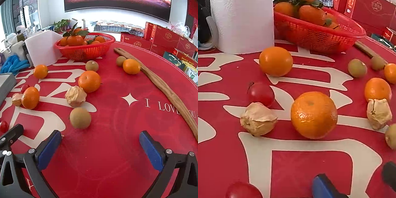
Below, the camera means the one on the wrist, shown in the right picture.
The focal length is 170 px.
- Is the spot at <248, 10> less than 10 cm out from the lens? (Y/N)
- N
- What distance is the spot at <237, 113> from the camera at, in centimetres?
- 14.5 cm, roughly.
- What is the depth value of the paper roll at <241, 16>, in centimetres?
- The depth is 18.4 cm.
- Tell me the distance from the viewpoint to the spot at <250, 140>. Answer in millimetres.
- It's 128 mm away.
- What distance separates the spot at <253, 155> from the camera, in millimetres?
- It's about 120 mm away.
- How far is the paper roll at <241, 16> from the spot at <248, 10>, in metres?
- Just about 0.011 m.
